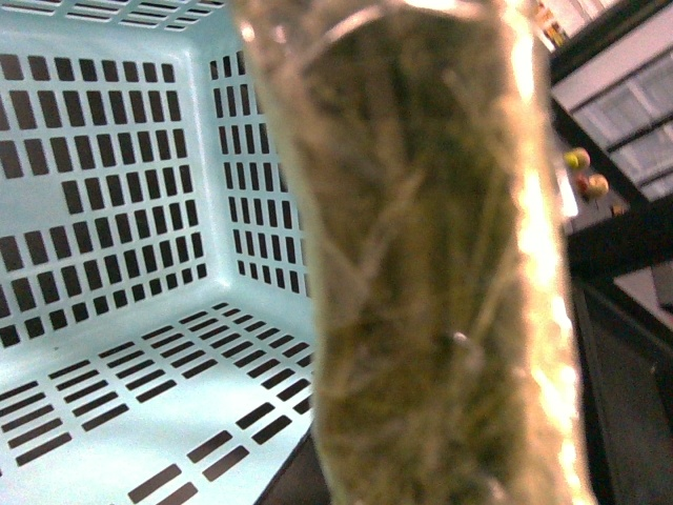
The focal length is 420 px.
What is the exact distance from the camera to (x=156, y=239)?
0.983ft

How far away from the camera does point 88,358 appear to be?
0.938ft

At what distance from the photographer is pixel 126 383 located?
0.874 ft

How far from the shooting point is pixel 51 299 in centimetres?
27.0

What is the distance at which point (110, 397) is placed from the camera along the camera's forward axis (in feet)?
0.833

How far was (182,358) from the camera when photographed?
29.2 cm

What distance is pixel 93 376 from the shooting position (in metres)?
0.271

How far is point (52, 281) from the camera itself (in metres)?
0.272

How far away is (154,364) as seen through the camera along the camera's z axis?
0.284 m
